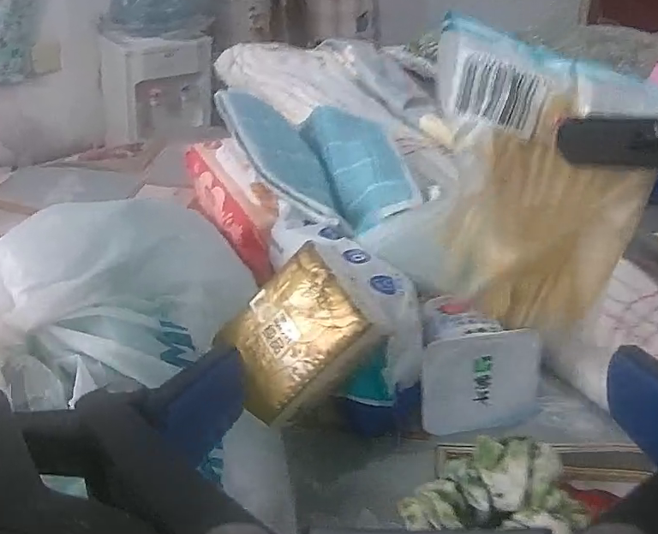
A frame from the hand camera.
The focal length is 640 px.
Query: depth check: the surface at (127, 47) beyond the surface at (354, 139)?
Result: yes
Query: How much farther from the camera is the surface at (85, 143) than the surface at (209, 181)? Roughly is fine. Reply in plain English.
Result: I'd say 140 cm.
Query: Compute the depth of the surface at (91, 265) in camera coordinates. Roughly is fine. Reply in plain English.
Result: Approximately 28 cm.
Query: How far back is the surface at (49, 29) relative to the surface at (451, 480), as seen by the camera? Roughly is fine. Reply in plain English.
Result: Something like 140 cm.
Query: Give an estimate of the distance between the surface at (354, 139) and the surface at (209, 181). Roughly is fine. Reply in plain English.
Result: It comes to 14 cm.
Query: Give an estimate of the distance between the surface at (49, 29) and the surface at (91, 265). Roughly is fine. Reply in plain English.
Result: Roughly 172 cm.
